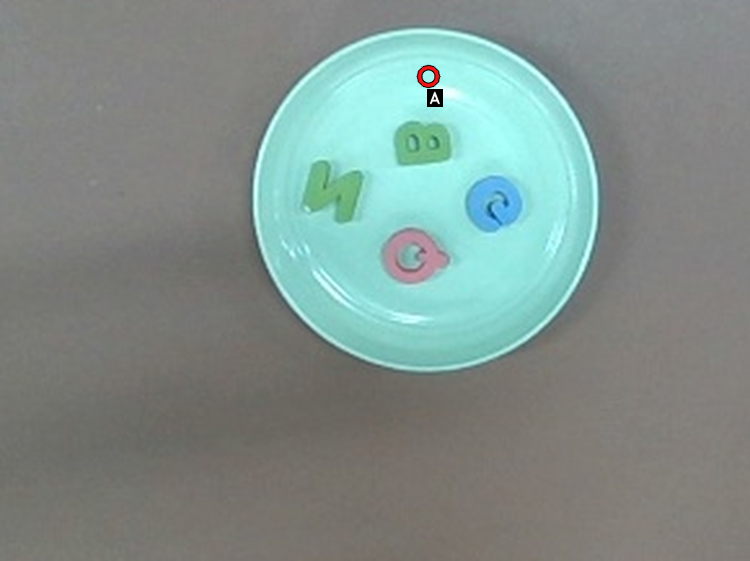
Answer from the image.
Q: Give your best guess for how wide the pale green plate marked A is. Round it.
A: Just about 20 centimeters.
